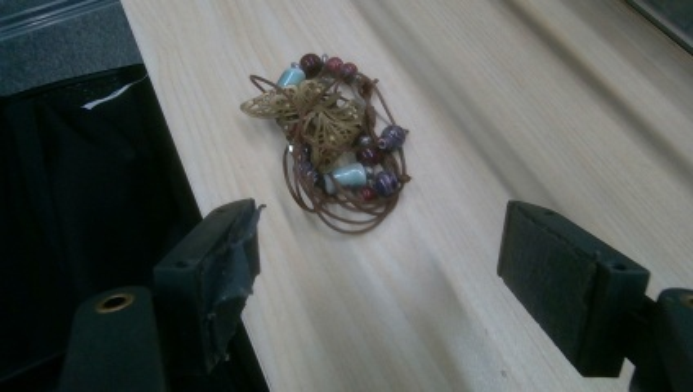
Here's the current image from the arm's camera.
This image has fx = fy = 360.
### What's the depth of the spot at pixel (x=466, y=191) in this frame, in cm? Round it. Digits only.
14

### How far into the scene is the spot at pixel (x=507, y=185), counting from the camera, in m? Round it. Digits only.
0.14

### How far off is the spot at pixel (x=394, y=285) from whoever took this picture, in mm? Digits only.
127

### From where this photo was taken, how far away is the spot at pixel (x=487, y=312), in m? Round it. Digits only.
0.12

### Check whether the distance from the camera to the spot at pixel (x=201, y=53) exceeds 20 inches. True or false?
false

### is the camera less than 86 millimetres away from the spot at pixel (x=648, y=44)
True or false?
false

